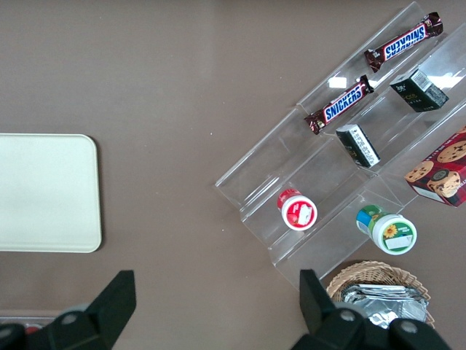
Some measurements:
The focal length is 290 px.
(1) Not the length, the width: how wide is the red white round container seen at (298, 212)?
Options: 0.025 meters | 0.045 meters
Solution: 0.045 meters
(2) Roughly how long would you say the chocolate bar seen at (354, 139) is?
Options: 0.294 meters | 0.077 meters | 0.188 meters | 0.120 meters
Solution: 0.077 meters
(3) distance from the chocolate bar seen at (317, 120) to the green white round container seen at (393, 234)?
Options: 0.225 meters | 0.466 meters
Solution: 0.225 meters
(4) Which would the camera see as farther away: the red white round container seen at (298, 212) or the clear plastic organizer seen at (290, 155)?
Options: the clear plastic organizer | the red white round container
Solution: the clear plastic organizer
